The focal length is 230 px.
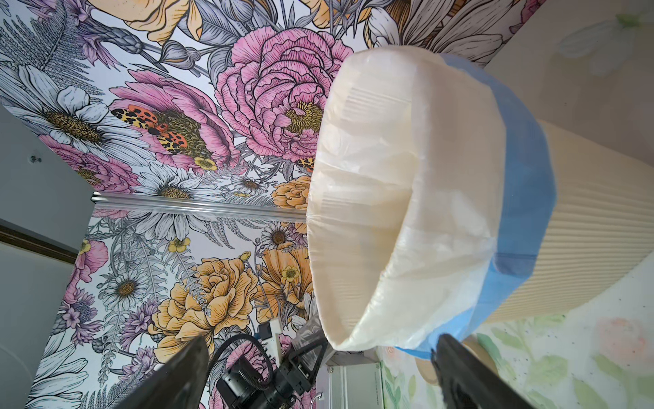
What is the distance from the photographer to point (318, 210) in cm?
37.4

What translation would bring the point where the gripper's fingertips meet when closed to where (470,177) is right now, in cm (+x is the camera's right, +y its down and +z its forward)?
(7.6, -6.8, 2.2)

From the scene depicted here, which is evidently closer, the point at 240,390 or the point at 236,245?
the point at 240,390

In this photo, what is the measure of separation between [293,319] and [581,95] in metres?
0.83

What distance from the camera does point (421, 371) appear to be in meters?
0.50

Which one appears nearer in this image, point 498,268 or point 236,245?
point 498,268

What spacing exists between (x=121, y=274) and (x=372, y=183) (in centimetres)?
84.7

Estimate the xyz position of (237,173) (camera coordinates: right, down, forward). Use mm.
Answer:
(-262, -115, 718)

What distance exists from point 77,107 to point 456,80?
2.353ft

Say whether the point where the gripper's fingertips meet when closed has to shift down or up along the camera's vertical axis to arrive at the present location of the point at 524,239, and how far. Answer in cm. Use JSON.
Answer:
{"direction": "up", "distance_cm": 3.7}

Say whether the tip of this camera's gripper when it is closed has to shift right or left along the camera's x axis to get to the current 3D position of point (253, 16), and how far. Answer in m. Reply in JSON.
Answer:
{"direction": "left", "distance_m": 0.105}

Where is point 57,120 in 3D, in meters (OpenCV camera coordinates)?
(-0.600, -0.198, 0.520)

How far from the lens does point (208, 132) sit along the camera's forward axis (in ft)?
1.85

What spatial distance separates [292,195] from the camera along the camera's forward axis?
839 millimetres

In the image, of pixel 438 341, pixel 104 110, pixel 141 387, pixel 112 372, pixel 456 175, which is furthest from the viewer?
pixel 112 372

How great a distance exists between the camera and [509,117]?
0.13 m

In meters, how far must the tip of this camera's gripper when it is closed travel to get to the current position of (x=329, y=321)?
0.17

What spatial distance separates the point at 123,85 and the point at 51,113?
210mm

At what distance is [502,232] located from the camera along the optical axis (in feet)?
0.41

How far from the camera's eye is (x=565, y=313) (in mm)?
287

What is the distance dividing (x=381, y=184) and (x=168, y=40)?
418mm

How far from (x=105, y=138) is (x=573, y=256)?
34.28 inches

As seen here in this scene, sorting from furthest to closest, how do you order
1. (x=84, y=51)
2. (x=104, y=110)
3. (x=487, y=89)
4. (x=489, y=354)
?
(x=104, y=110)
(x=84, y=51)
(x=489, y=354)
(x=487, y=89)

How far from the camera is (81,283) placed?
703mm

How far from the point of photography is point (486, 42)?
0.39 m

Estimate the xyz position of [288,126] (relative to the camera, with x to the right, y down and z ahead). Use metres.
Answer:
(-0.078, -0.195, 0.552)
